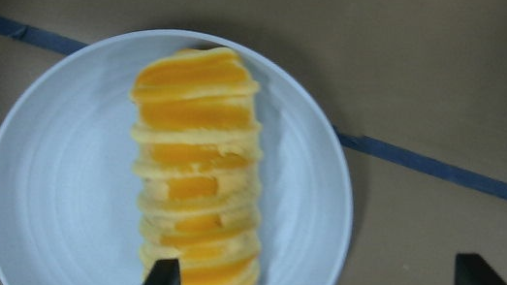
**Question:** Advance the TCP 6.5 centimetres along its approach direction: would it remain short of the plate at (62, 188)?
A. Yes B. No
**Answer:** A

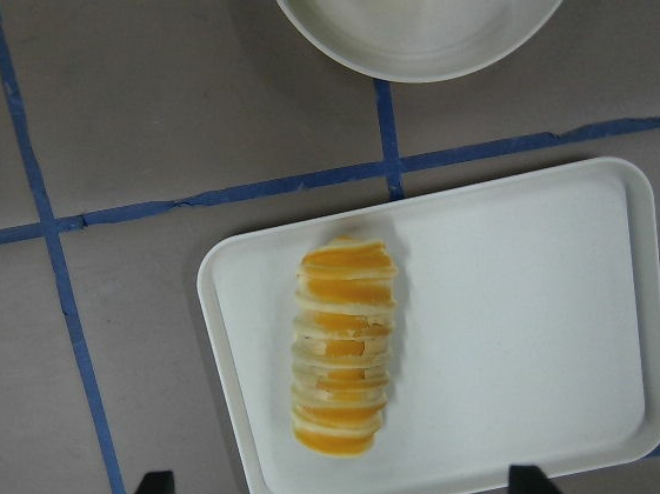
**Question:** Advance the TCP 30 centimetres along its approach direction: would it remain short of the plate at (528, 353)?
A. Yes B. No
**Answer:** B

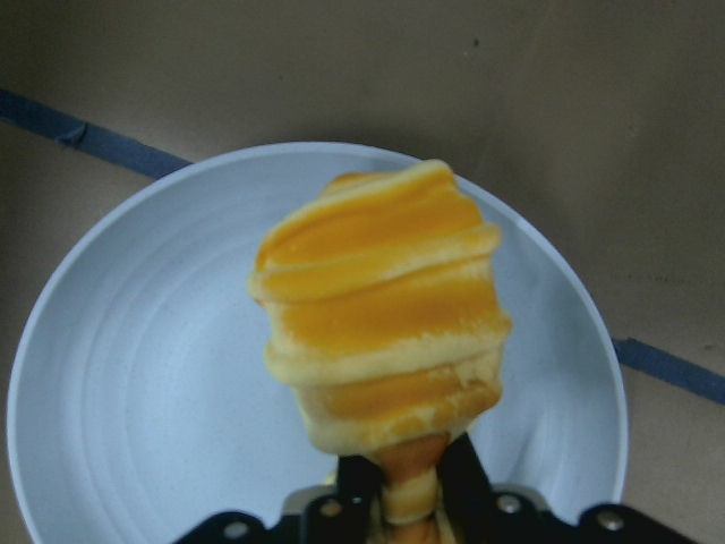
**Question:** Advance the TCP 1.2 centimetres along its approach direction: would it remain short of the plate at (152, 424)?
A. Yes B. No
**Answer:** A

